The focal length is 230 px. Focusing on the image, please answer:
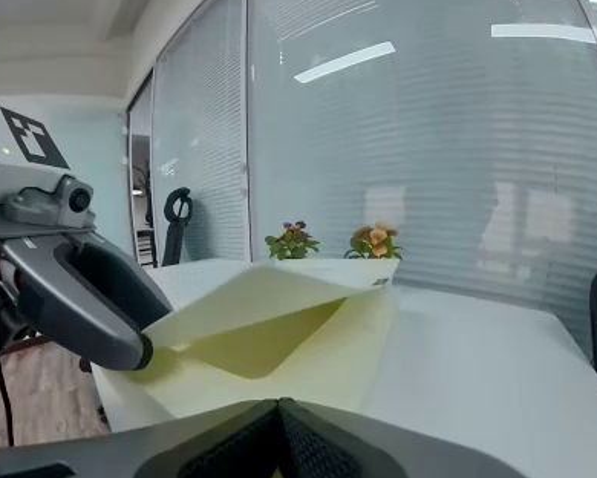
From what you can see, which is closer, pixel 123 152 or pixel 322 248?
pixel 322 248

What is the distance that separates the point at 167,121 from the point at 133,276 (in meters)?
1.63

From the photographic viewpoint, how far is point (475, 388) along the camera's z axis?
172mm

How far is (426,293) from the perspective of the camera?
0.47 metres

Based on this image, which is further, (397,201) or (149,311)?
(397,201)

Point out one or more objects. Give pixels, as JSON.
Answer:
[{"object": "cover", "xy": [248, 294]}]

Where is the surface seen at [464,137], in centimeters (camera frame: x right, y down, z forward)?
(37.2, -24.2, 46.3)

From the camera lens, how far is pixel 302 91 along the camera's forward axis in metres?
0.72

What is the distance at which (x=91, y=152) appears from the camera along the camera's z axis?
1812 millimetres

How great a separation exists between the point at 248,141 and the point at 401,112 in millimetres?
564

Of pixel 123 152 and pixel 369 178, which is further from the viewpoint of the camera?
pixel 123 152

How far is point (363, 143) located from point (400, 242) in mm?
280

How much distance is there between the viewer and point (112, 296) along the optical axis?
13.5cm

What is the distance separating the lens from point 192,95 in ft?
3.76

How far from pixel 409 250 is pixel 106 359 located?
604 mm

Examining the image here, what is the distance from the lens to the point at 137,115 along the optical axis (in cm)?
199.4

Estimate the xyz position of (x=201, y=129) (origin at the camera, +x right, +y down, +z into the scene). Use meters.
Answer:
(-0.478, -0.572, 1.099)

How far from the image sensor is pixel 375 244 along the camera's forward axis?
457mm
